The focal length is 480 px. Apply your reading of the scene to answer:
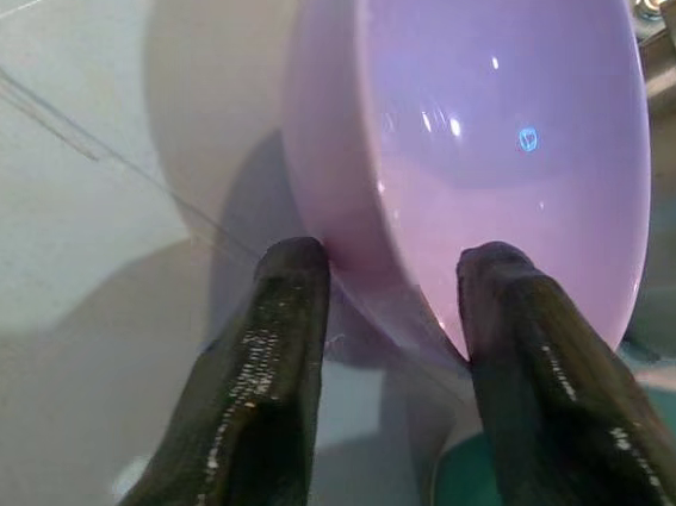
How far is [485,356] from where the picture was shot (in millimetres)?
80

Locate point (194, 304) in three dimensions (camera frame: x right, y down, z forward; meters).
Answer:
(-0.032, 0.011, 0.107)

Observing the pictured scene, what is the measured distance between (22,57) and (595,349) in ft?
0.38

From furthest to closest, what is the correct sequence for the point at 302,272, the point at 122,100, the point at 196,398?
the point at 122,100
the point at 302,272
the point at 196,398

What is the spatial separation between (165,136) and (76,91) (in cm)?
2.0

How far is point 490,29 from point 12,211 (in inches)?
6.02

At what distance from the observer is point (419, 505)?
0.14 m

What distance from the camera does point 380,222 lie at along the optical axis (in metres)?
0.08

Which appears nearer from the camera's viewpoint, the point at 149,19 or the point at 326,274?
the point at 326,274

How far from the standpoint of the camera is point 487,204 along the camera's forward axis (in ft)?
0.57

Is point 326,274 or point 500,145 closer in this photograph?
point 326,274

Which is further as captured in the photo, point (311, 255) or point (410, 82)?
point (410, 82)

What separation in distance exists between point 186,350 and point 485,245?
6.6cm

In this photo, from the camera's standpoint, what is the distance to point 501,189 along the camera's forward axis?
0.18m

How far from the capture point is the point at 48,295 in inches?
3.48

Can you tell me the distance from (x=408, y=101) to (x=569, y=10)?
0.06m

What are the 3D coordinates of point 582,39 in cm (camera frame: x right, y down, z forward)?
(8.4, -7.4, 16.4)

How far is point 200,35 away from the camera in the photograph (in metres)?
0.13

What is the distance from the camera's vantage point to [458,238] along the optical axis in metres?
0.17

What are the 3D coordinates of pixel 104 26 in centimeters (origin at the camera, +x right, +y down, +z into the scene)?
(-5.4, -5.2, 11.1)

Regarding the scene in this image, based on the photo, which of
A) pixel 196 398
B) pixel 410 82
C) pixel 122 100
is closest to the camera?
pixel 196 398

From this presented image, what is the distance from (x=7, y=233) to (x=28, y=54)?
0.04 m

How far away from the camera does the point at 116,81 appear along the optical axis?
0.11 metres
